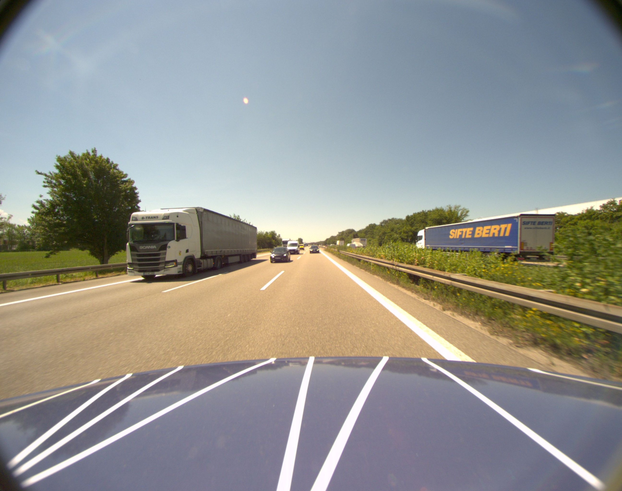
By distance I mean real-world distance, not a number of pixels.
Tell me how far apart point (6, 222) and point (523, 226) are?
3382cm

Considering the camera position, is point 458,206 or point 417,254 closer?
point 417,254

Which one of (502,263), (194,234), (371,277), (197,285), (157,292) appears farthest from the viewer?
(194,234)

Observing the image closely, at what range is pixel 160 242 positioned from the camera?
10.8 metres

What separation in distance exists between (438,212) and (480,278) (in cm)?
6876

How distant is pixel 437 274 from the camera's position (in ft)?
20.4

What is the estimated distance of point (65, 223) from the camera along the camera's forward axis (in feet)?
53.4

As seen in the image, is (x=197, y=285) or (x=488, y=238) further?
(x=488, y=238)

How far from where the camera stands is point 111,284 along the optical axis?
1108cm

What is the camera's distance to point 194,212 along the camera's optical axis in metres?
12.9

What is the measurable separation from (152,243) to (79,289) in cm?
351

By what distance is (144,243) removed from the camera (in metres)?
10.8

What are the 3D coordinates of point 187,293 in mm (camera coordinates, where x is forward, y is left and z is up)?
(8083, 4611, -1688)

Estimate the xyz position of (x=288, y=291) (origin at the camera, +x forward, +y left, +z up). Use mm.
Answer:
(7921, 846, -1592)

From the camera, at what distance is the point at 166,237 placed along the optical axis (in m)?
12.9

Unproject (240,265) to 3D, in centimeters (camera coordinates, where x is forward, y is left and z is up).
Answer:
(1960, 644, -158)

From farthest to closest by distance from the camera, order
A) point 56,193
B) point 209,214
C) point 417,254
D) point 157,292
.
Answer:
point 56,193, point 209,214, point 157,292, point 417,254

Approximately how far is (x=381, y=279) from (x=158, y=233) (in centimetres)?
1263

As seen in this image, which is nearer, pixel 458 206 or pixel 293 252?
pixel 293 252

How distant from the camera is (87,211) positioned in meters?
17.0

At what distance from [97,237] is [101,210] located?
241 centimetres

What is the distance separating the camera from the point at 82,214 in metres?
16.9

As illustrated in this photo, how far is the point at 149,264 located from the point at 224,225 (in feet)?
21.9
